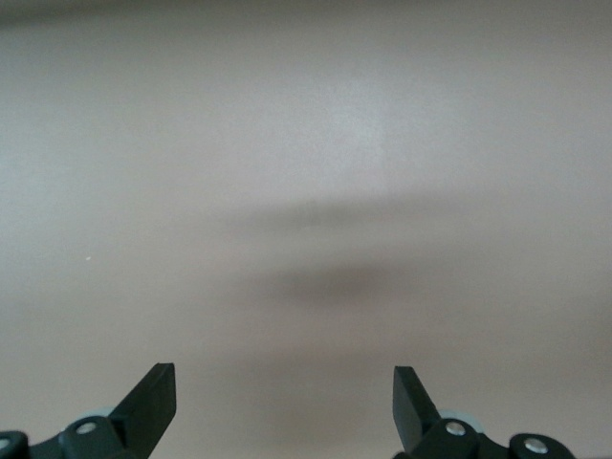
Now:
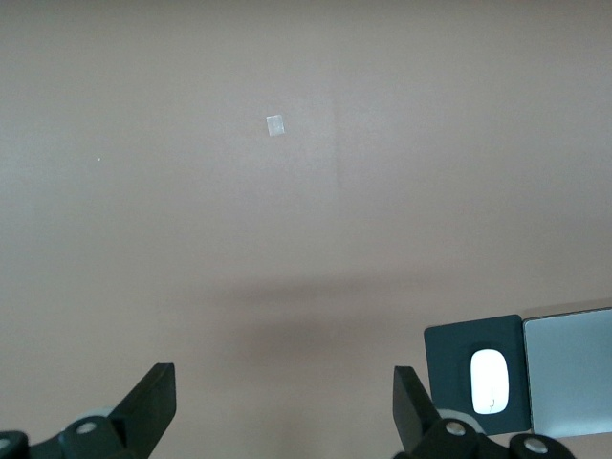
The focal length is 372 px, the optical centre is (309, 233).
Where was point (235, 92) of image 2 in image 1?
[254, 173]
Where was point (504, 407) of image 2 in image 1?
out of view
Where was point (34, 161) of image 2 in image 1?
[11, 260]
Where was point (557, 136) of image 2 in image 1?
out of view
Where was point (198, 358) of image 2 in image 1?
out of view
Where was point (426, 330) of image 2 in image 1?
out of view
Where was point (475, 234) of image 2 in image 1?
[582, 357]
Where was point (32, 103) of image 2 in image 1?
[1, 191]
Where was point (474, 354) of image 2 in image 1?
out of view
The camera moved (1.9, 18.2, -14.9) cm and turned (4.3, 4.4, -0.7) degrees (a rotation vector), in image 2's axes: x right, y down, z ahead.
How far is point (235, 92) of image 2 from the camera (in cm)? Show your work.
In image 1: (254, 173)
Lens distortion: small
Without the rotation = (254, 173) rotated by (-4.3, -4.4, 0.7) degrees = (226, 200)
Parallax in y = 200 − 92 = 108 px
Pixels from centre = 200 − 233 = -33 px
Depth = (focal length × move down − pixels from centre × move ahead) ÷ parallax = (372 × 18.2 − (-33) × (-14.9)) ÷ 108 = (6770.4 − 491.7) ÷ 108 = 6278.7 ÷ 108 = 58.1 cm
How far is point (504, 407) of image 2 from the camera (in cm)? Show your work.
In image 1: out of view, so can't triangulate
Depth by eye ≈ 61.2 cm
